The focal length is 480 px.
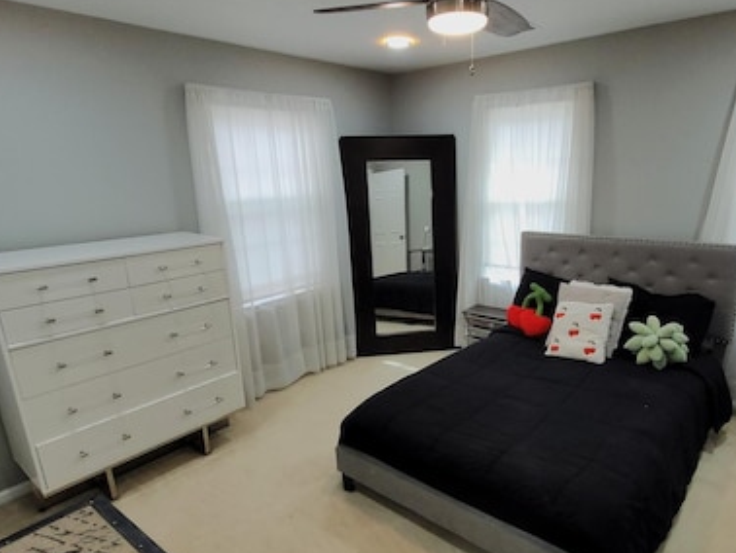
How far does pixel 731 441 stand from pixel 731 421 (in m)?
0.28

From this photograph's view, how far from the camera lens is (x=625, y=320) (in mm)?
2871

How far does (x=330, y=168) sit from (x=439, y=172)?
0.94 m

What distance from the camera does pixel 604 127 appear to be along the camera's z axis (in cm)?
331

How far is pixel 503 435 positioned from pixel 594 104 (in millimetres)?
2537

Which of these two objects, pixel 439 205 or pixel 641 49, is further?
pixel 439 205

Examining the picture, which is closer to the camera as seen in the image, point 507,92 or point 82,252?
point 82,252

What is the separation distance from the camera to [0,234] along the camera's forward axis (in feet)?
8.64

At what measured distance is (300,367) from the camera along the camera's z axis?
4.02 meters

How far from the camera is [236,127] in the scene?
3.48 meters

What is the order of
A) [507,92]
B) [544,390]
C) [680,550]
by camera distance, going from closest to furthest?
[680,550] → [544,390] → [507,92]

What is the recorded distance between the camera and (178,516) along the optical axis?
8.05 feet

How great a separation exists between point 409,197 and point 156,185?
2005mm

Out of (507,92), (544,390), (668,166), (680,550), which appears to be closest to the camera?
(680,550)

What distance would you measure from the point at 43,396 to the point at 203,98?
1.96 meters

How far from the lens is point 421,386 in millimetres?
2527

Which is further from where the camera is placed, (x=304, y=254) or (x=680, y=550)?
(x=304, y=254)

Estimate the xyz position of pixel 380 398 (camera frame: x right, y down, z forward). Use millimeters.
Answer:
(83, 642, 2460)

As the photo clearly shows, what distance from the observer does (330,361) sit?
423cm

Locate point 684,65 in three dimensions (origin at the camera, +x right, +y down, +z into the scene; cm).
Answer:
(201, -132, 291)

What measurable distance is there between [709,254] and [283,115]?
10.1 ft

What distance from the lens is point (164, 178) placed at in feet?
10.5

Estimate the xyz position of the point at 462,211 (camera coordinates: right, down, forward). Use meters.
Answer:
(0.87, -0.56, 4.22)
